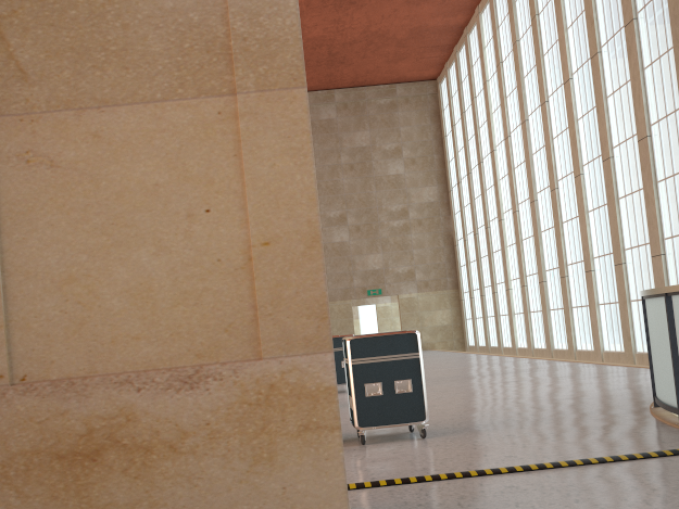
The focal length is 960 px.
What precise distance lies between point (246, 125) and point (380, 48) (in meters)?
48.3

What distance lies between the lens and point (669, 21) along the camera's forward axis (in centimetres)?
2657

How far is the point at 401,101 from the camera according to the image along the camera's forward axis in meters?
62.7

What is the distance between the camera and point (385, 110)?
205ft

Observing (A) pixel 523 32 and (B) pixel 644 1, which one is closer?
(B) pixel 644 1

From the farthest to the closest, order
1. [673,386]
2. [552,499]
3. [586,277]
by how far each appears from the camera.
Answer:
[586,277], [673,386], [552,499]

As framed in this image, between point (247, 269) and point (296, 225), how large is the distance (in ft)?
1.67

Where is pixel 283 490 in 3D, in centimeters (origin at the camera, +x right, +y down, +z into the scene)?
(-43, 179, 724)

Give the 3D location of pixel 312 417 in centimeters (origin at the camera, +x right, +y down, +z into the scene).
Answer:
(-21, 125, 730)

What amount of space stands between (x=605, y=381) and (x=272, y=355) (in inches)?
585

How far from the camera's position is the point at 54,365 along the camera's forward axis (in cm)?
727

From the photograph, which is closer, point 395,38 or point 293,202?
point 293,202

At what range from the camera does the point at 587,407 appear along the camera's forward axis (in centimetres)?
1558

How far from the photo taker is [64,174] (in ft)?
24.3

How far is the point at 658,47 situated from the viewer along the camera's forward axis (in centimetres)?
2737

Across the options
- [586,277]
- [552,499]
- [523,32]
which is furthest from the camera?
[523,32]

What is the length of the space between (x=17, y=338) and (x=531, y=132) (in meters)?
36.4

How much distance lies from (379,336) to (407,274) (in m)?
48.4

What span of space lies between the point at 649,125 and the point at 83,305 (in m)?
24.2

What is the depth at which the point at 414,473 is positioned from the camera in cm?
1035

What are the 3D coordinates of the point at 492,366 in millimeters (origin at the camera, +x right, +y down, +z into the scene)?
(5122, 3751, 32160)

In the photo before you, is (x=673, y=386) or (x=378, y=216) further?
(x=378, y=216)

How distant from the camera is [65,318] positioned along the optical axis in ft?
24.0
